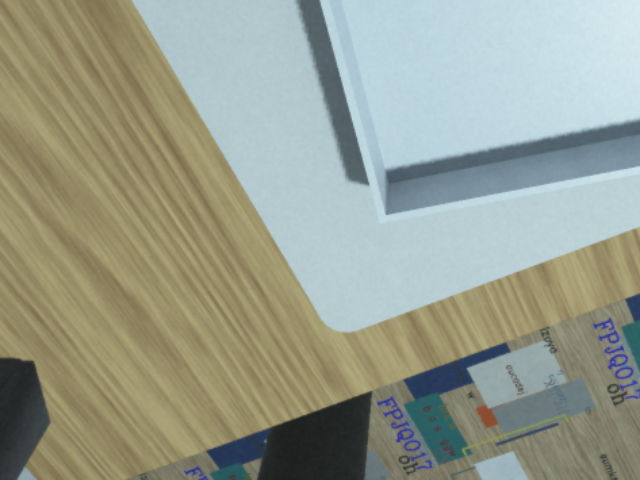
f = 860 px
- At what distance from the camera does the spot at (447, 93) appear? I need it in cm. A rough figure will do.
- 41 cm
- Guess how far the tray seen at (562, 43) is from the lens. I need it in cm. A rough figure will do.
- 39 cm
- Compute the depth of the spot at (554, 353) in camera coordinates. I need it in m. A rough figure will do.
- 1.37 m
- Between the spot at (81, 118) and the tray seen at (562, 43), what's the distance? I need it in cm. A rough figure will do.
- 24 cm
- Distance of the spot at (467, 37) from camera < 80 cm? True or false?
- true
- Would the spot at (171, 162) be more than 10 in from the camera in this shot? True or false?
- true
